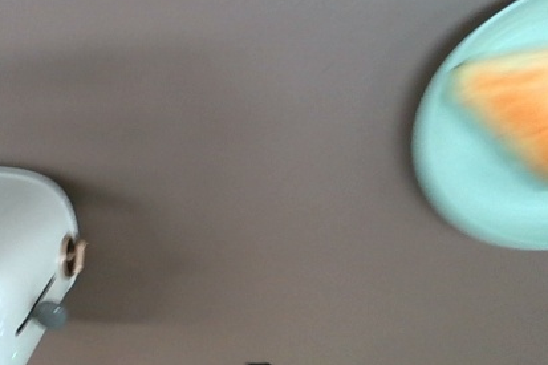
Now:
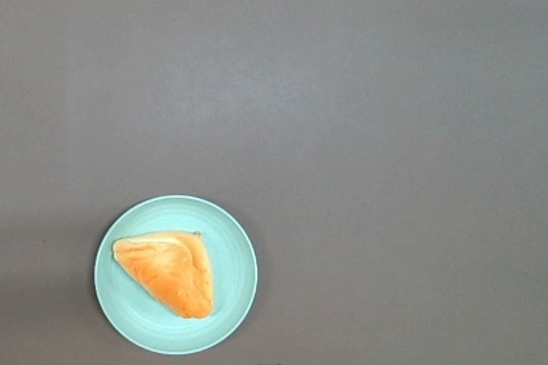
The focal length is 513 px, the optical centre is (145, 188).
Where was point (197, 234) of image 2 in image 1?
out of view
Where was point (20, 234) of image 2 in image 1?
[290, 57]
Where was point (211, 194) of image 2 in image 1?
out of view
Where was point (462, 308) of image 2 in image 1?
out of view
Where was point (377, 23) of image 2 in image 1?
out of view
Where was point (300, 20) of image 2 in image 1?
out of view
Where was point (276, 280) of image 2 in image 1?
out of view
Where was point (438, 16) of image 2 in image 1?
out of view
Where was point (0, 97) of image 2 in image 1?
out of view
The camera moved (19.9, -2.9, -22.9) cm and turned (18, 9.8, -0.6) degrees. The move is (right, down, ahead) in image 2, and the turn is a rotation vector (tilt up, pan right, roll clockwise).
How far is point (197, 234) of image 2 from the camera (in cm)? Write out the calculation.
In image 1: out of view, so can't triangulate
Depth: about 63.7 cm
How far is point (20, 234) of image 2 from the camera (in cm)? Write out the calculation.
In image 1: (290, 57)
Lens distortion: small
With the camera's turn undone = (290, 57) rotated by (-18, -9.8, 0.6) degrees = (196, 224)
Parallax in x = 196 - 20 = 176 px
Pixels from centre = 196 - 145 = 51 px
Depth = (focal length * move right - pixels from centre * move ahead) / parallax = (513 * 19.9 - 51 * (-22.9)) / 176 = (10208.7 - (-1167.9)) / 176 = 11376.6 / 176 = 64.6 cm
